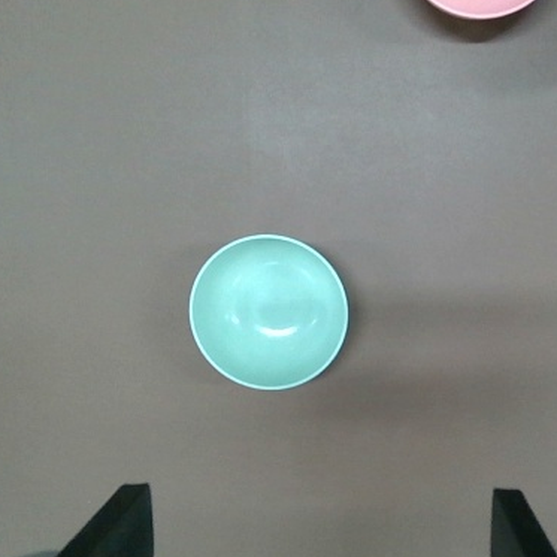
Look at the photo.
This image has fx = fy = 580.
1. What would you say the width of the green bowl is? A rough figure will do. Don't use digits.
Fourteen centimetres.
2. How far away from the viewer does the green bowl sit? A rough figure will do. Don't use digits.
Fifty-four centimetres.
